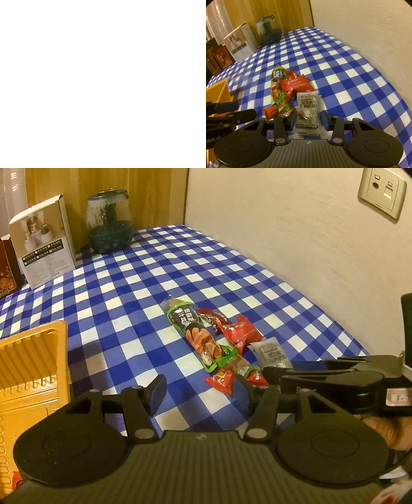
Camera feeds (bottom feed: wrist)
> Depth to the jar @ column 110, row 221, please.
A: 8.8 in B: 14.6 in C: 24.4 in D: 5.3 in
B
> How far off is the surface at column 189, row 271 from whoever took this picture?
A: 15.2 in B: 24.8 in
A
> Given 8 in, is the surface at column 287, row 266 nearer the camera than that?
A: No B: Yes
A
